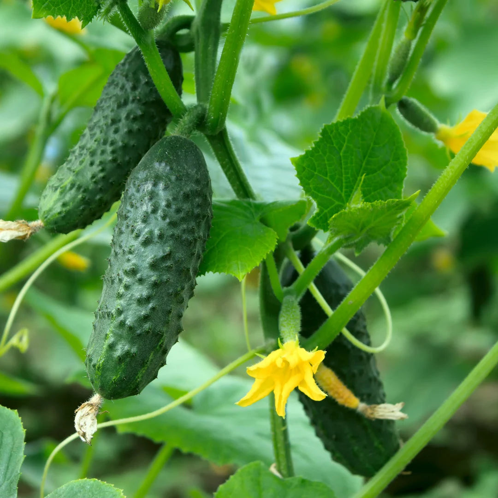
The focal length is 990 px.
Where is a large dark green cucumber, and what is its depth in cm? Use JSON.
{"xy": [149, 267], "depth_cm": 38.6}
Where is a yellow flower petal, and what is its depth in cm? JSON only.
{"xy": [284, 375], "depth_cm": 38.9}
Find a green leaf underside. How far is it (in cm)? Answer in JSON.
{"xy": [353, 163], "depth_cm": 41.1}
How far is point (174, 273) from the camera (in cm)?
38.8
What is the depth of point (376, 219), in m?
0.41
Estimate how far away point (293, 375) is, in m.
0.39
